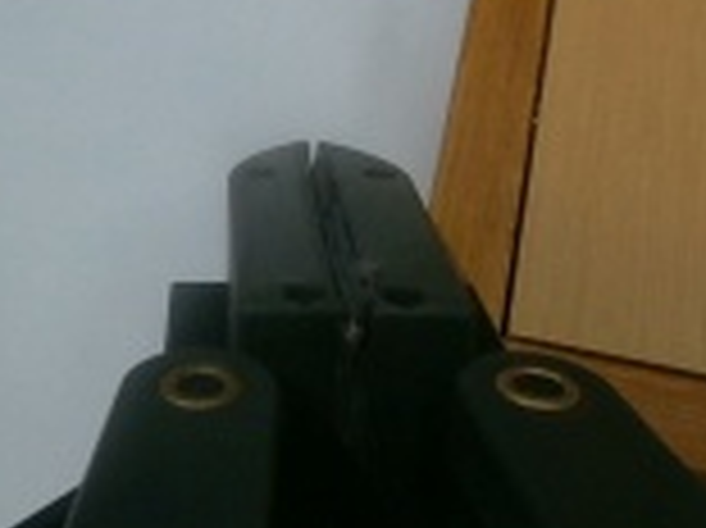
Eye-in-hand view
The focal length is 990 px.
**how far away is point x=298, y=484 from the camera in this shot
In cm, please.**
Approximately 7.9 cm

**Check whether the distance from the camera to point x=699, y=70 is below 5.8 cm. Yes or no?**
No

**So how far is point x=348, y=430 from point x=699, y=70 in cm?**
Approximately 5.5 cm

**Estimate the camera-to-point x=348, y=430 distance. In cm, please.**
Approximately 7.8 cm

